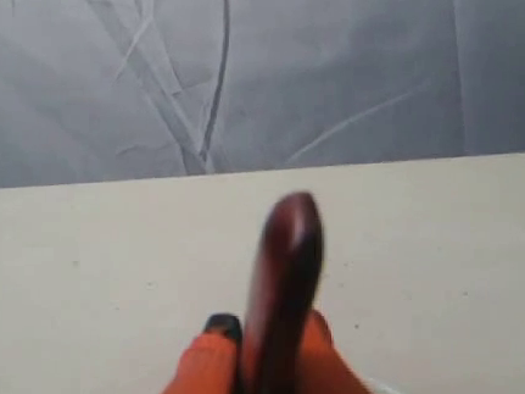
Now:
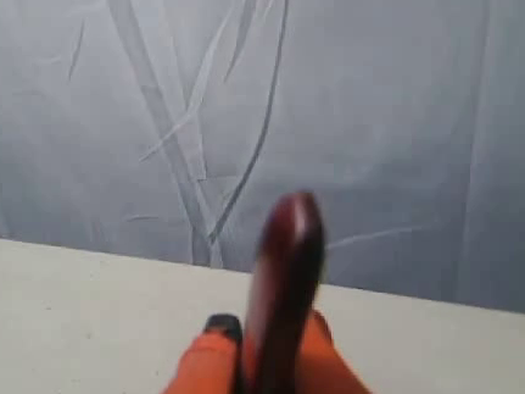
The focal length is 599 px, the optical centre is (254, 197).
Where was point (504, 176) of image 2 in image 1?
[494, 11]
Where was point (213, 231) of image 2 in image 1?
[202, 147]
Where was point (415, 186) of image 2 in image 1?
[400, 45]
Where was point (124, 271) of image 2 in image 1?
[104, 193]
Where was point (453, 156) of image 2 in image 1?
[434, 1]
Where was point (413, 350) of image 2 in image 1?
[414, 208]
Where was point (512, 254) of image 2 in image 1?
[518, 100]
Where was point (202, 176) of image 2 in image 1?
[176, 87]
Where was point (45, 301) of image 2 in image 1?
[26, 237]
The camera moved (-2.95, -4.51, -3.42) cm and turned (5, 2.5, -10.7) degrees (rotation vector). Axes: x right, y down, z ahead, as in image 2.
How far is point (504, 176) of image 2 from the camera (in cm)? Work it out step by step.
Match in image 1: (494, 11)
Lens distortion: small
Corrected for the turn = (494, 11) rotated by (-5, -2.5, 10.7) degrees = (484, 113)
Parallax in y = 113 - 176 = -63 px
Pixels from centre = 113 - 197 = -84 px
Depth = (focal length * move down - pixels from centre * move ahead) / parallax = (599 * (-4.51) - (-84) * (-3.42)) / (-63) = (-2701.49 - 287.28) / (-63) = -2988.77 / (-63) = 47.4 cm
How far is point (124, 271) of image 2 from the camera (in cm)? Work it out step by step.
Match in image 1: (104, 193)
Lens distortion: small
Corrected for the turn = (104, 193) rotated by (-5, -2.5, 10.7) degrees = (74, 215)
Parallax in y = 215 - 271 = -56 px
Pixels from centre = 215 - 197 = 18 px
Depth = (focal length * move down - pixels from centre * move ahead) / parallax = (599 * (-4.51) - 18 * (-3.42)) / (-56) = (-2701.49 - (-61.56)) / (-56) = -2639.93 / (-56) = 47.1 cm
